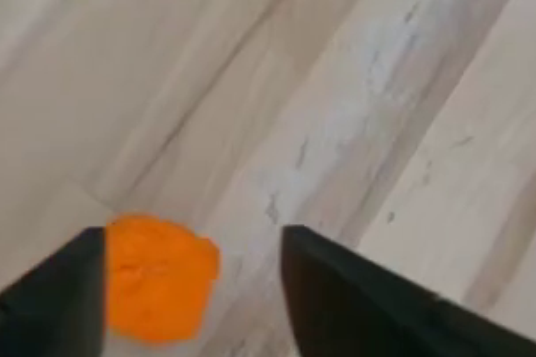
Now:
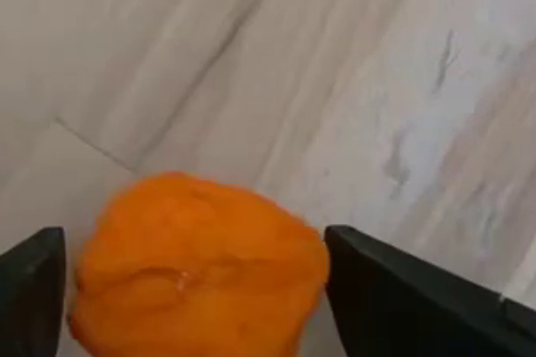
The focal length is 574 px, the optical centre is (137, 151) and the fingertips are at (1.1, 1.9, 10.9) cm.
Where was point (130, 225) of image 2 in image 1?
[113, 241]
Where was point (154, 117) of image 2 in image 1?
[129, 177]
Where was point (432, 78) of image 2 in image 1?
[296, 159]
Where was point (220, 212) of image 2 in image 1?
[162, 234]
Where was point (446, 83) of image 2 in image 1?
[304, 162]
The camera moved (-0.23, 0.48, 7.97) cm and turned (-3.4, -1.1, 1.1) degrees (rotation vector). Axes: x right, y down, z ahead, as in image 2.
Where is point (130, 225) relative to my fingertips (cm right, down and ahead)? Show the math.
Match in image 1: (113, 241)
Lens distortion: small
Without the rotation = (113, 241) rotated by (3.4, 1.1, -1.1) degrees = (126, 207)
Parallax in y = 207 - 225 = -18 px
Pixels from centre = 207 - 151 = 56 px
Depth = (focal length × move down - pixels from centre × move ahead) / parallax = (574 × 0.48 - 56 × 7.97) / (-18) = (275.52 - 446.32) / (-18) = -170.8 / (-18) = 9.5 cm
Right of the camera = (x - centre x) × depth / focal length = (130 - 137) × 9.5 / 574 = -0.1 cm
Down from the camera = (y - centre y) × depth / focal length = (225 - 151) × 9.5 / 574 = 1.2 cm
From the fingertips = (right, down, depth) - fingertips = (-0.1, 1.2, 9.5) - (1.1, 1.9, 10.9) = (-1.2, -0.7, -1.4) cm
Is that point where the fingertips would close? maybe
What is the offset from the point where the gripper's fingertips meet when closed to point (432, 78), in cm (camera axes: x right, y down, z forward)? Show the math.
Match in image 1: (296, 159)
Lens distortion: small
Without the rotation = (296, 159) rotated by (3.4, 1.1, -1.1) degrees = (308, 122)
Parallax in x = 308 - 432 = -124 px
Pixels from centre = 308 - 137 = 171 px
Depth = (focal length × move right - pixels from centre × move ahead) / parallax = (574 × (-0.23) - 171 × 7.97) / (-124) = (-132.02 - 1362.87) / (-124) = -1494.89 / (-124) = 12.1 cm
Right of the camera = (x - centre x) × depth / focal length = (432 - 137) × 12.1 / 574 = 6.2 cm
Down from the camera = (y - centre y) × depth / focal length = (78 - 151) × 12.1 / 574 = -1.5 cm
From the fingertips = (right, down, depth) - fingertips = (6.2, -1.5, 12.1) - (1.1, 1.9, 10.9) = (5.1, -3.4, 1.2) cm
Is that point where the fingertips would close? no
